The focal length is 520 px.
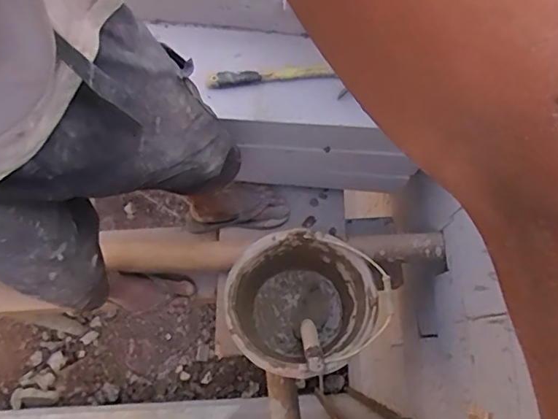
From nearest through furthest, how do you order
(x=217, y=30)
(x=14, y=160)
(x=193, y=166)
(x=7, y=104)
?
(x=7, y=104), (x=14, y=160), (x=193, y=166), (x=217, y=30)

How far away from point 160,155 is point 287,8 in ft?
1.425

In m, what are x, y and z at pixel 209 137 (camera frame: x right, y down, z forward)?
(-0.107, -0.111, 0.820)

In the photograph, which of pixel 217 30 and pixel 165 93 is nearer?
pixel 165 93

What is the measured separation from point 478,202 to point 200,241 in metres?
1.191

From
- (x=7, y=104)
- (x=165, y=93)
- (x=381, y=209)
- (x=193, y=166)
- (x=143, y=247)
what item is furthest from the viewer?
(x=381, y=209)

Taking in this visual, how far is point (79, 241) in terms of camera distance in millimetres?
761

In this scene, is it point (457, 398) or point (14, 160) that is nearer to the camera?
point (14, 160)

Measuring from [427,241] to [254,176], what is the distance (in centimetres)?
43.9

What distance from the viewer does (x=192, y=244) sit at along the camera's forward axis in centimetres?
127.9

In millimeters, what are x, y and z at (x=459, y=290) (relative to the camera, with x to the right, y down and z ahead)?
(379, 169, 1081)

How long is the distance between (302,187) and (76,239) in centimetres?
70.2

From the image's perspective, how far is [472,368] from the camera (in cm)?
101.9

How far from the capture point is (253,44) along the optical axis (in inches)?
43.20

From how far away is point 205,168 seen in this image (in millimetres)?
857

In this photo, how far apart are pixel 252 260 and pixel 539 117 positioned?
100.7 cm

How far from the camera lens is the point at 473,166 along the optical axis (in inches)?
4.19

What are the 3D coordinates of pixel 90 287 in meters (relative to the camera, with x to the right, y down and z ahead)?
(-0.298, 0.125, 0.852)

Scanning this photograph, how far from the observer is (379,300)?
1.047m

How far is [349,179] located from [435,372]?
51.8 cm

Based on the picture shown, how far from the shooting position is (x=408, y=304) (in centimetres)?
147.0

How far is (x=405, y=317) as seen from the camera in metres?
1.536

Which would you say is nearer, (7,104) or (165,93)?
(7,104)
